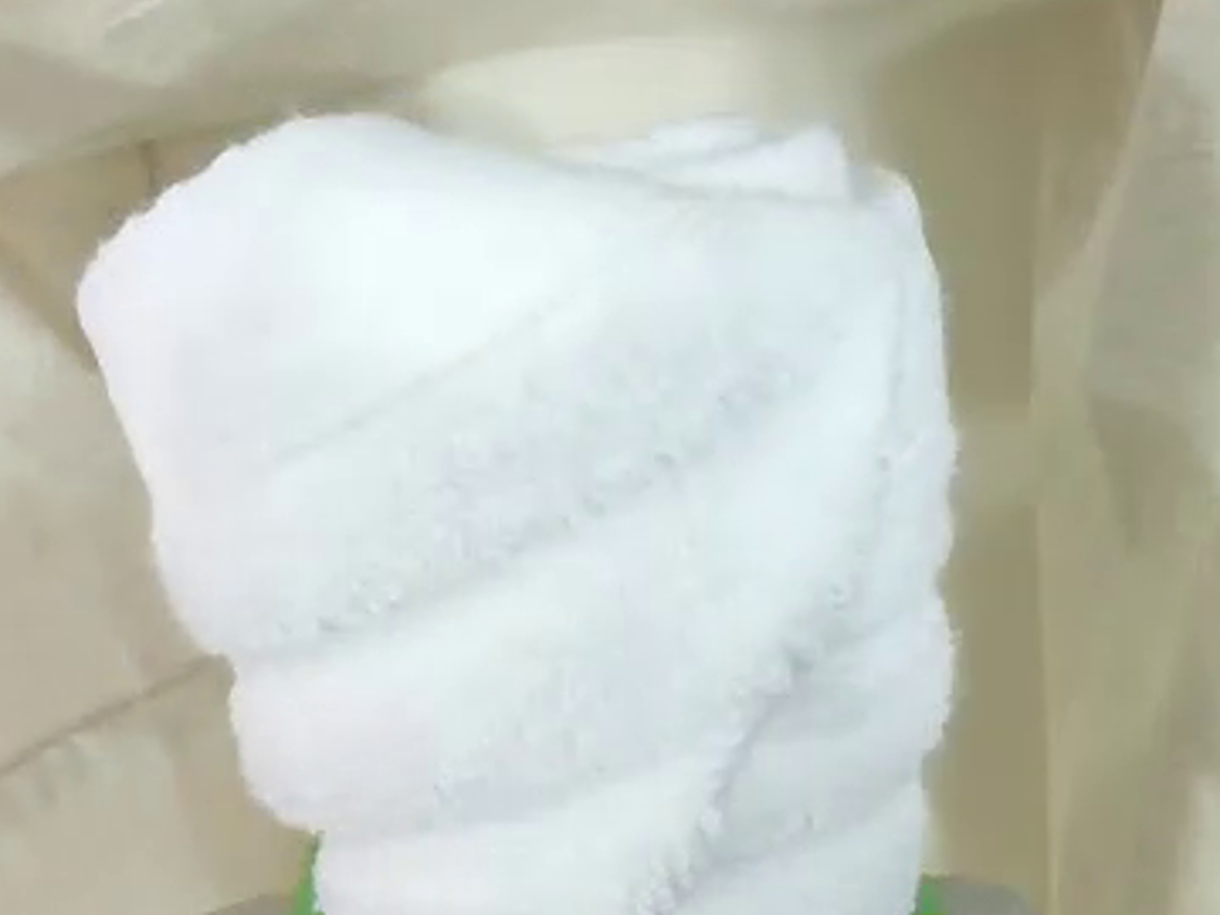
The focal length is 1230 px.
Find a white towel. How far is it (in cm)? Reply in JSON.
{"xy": [547, 465], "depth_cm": 9.1}
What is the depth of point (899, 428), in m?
0.100
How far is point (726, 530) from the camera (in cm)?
9.5
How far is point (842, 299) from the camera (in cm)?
9.6
